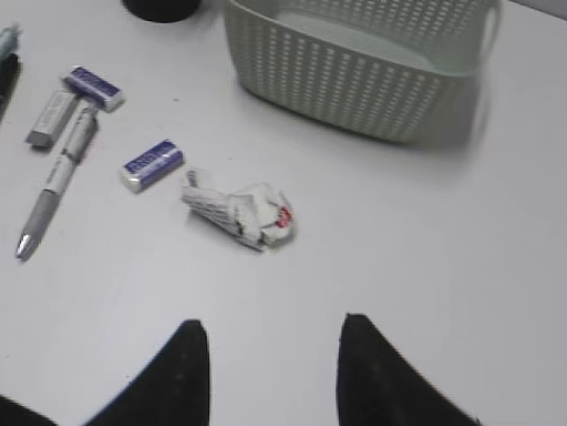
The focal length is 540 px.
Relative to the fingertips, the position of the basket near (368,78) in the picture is higher.
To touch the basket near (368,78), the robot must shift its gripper 7.4 centimeters right, 1.9 centimeters up and 31.3 centimeters forward.
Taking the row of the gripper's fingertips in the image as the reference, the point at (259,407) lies below it.
